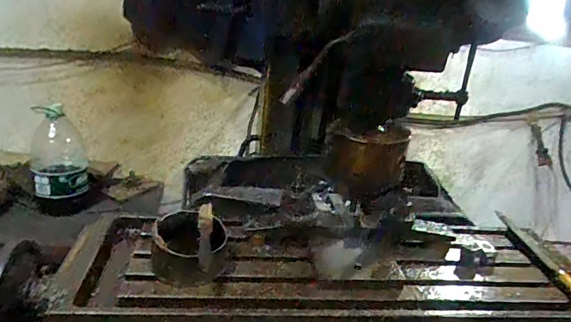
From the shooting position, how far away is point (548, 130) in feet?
6.367

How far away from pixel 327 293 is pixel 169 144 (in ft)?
4.354

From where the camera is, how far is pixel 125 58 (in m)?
1.704

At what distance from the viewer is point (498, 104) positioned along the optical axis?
184.4 cm

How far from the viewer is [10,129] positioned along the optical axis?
6.172 feet

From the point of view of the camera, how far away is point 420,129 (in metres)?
1.799

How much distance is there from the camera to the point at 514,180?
2017mm

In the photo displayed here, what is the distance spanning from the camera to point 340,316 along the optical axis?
574 millimetres

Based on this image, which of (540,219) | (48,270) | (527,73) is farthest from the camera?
(540,219)

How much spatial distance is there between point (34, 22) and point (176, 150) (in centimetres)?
72.4

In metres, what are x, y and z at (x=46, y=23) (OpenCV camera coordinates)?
(-0.922, -0.531, 1.660)

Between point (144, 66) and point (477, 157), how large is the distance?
149.7 cm

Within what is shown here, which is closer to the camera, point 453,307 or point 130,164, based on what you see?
point 453,307

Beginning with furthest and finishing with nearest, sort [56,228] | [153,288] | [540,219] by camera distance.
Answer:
1. [540,219]
2. [56,228]
3. [153,288]

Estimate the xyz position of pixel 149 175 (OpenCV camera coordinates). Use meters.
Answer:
(-0.590, 0.061, 1.870)

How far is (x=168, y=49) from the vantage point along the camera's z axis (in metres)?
1.585

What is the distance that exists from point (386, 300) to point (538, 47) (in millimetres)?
1598

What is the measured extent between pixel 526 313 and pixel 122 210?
1.390m

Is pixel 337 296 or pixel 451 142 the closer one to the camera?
pixel 337 296

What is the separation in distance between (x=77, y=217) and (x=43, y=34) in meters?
0.747

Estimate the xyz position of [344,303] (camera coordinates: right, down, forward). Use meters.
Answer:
(0.081, 0.197, 0.592)

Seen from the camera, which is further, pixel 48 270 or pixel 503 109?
pixel 503 109

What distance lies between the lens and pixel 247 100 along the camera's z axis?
5.669ft
